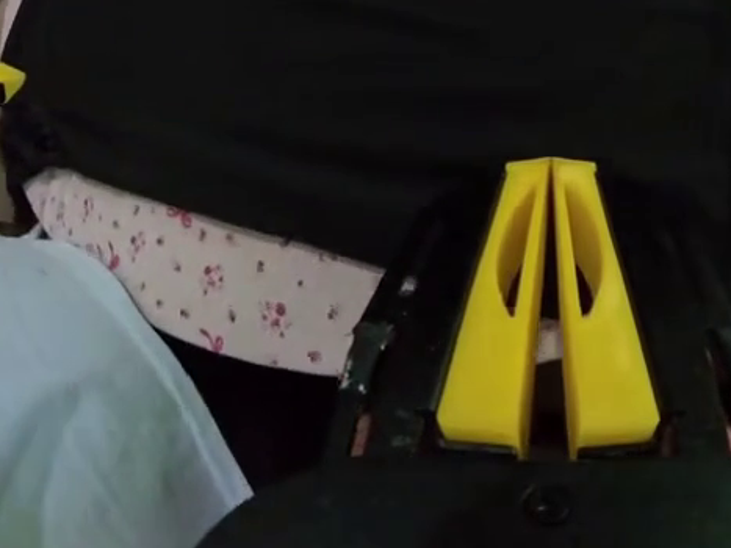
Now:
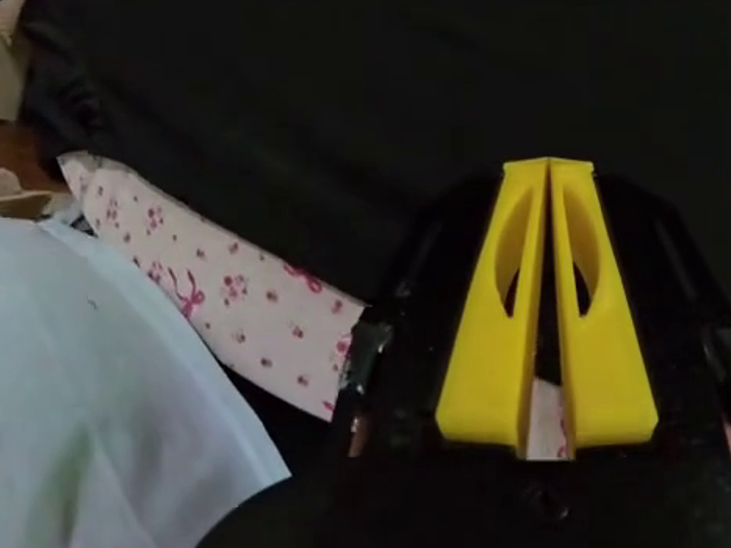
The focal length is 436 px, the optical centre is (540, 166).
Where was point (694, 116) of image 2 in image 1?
[459, 1]
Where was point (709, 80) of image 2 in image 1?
out of view
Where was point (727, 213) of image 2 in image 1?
[501, 75]
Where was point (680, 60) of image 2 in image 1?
out of view
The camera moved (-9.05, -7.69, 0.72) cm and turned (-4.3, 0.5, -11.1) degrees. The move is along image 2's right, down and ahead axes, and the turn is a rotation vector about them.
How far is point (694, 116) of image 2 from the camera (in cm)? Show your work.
Same point in image 1: (459, 1)
Lens distortion: too large to triangulate
Estimated depth: about 18.4 cm
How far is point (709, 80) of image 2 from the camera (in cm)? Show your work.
Same point in image 1: out of view, so can't triangulate
Estimated depth: about 18.5 cm
